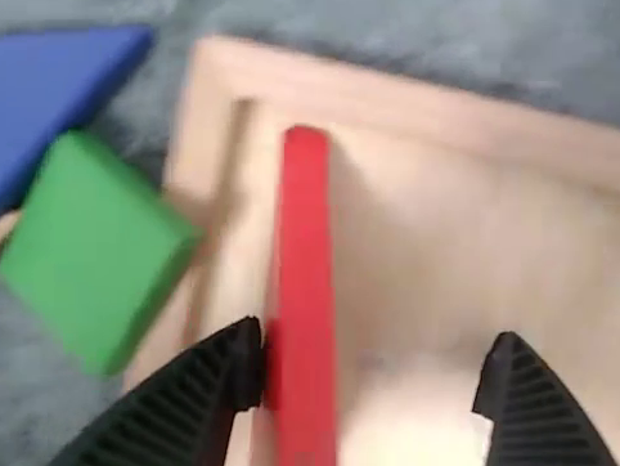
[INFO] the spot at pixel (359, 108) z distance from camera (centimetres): 11.5
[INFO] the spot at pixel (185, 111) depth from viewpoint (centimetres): 12.1
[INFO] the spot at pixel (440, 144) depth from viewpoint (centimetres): 12.0
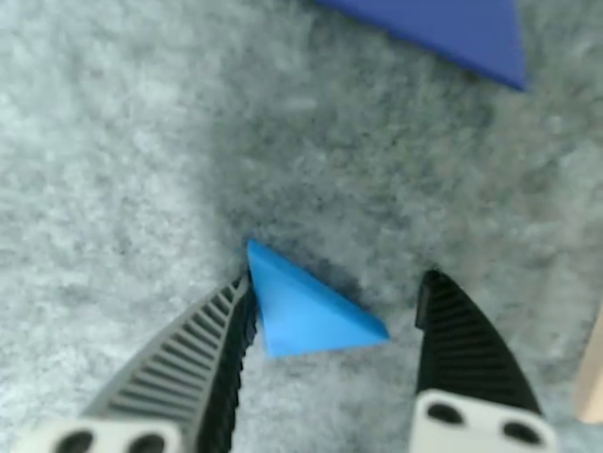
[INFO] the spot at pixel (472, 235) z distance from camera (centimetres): 10.7
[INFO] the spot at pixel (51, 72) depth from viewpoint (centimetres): 8.6
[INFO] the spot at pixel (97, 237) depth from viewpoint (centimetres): 10.6
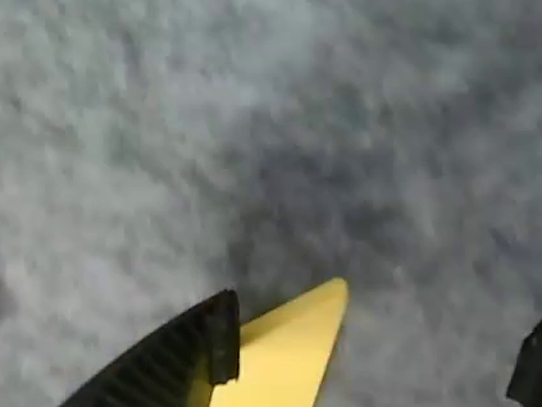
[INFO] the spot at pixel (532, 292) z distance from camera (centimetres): 12.3
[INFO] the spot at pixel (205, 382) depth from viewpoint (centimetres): 10.7
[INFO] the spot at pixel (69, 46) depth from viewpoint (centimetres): 10.8
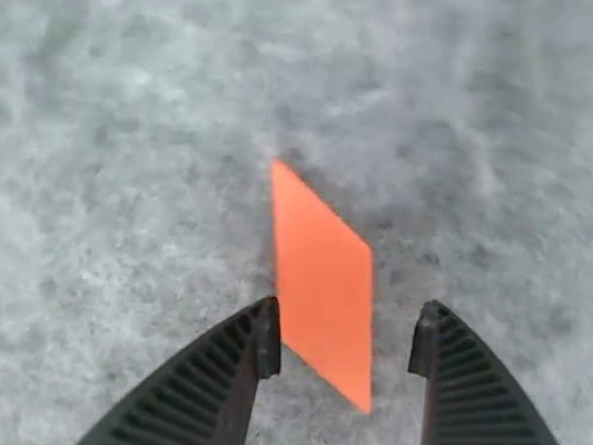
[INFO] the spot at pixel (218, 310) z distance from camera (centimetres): 14.3
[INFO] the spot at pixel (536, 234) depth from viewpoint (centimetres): 14.9
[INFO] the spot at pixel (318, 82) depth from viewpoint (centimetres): 13.9
